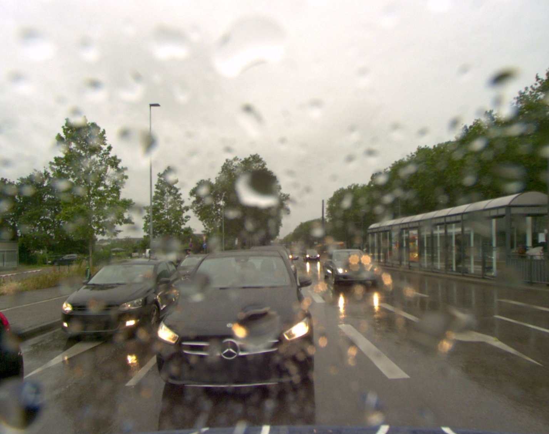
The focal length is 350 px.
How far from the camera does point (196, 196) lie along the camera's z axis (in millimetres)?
65990

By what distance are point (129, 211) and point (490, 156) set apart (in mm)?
33287

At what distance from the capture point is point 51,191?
2180 inches

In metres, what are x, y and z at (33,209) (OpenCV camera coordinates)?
(-36.71, -0.96, 52.80)

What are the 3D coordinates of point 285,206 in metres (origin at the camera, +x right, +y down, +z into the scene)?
(1.79, -1.56, 64.20)

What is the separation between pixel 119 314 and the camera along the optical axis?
19.5 feet

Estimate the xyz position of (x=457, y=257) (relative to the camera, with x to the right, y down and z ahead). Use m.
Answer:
(8.71, 2.01, 16.82)

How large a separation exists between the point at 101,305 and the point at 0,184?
218ft

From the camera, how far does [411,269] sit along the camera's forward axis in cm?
2035

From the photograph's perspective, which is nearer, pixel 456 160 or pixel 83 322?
pixel 83 322

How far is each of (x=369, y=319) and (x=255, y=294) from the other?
3604 millimetres

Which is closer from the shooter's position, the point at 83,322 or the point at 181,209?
the point at 83,322

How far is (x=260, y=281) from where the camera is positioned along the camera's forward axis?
6394 mm

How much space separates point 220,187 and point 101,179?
3946 cm

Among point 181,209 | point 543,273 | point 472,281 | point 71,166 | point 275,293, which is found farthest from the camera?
point 181,209

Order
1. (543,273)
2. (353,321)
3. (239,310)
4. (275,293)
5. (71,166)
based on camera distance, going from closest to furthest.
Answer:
1. (239,310)
2. (275,293)
3. (353,321)
4. (543,273)
5. (71,166)

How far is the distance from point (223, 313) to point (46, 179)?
66.7m

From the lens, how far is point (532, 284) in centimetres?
1098

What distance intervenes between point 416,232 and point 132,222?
1622 centimetres

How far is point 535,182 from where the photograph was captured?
1540 inches

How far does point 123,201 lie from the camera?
803 inches

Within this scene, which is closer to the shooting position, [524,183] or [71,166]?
[71,166]

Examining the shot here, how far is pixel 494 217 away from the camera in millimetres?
13116
